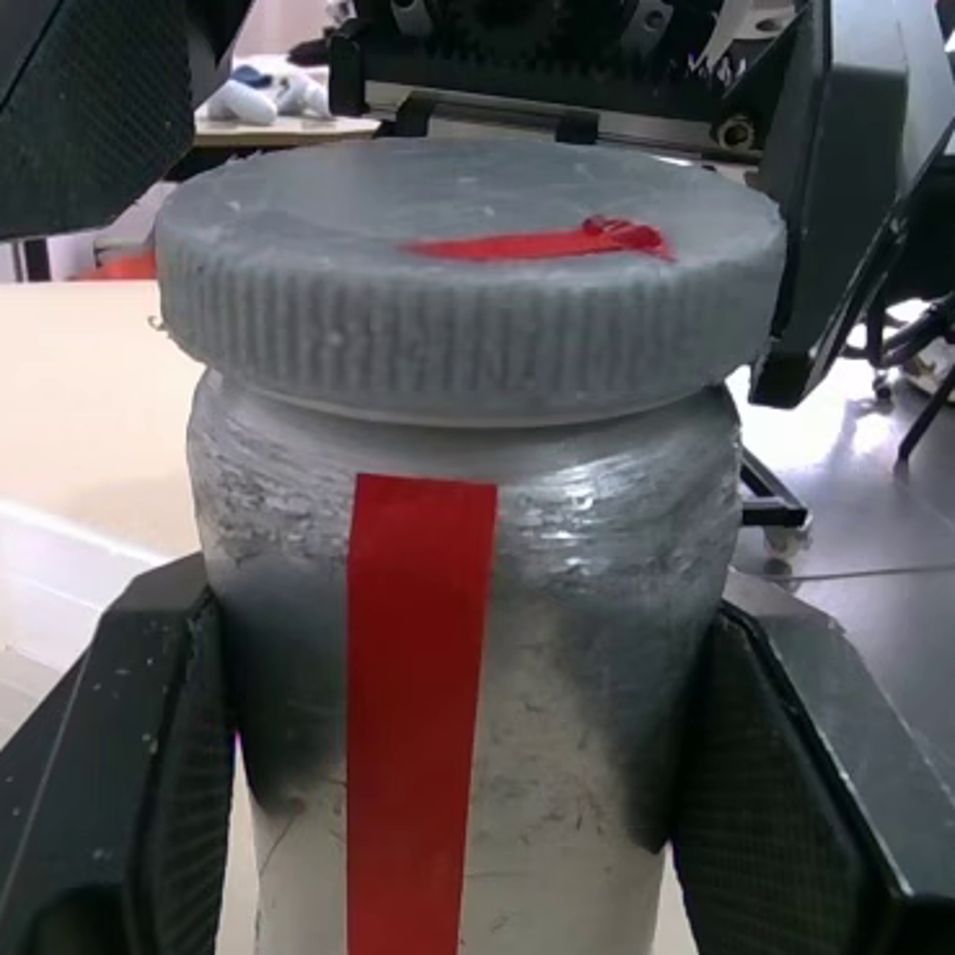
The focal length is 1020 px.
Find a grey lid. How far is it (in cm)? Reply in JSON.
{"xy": [298, 293], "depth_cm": 6.2}
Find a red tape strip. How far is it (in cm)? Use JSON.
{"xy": [425, 534], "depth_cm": 6.8}
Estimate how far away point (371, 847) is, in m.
0.081
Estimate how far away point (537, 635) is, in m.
0.070
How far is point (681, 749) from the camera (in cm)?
8.6
